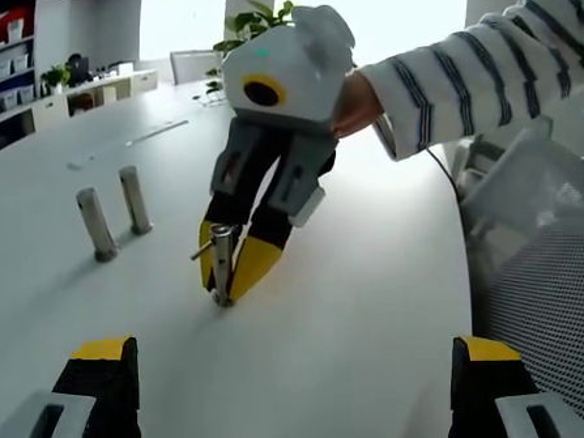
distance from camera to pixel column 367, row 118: 222 millimeters
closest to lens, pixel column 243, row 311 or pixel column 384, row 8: pixel column 243, row 311
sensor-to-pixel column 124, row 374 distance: 71 millimeters
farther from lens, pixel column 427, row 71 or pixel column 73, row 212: pixel column 73, row 212
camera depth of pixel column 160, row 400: 124 millimeters
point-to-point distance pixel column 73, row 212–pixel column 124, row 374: 293 millimeters
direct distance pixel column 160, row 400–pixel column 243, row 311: 87 millimeters
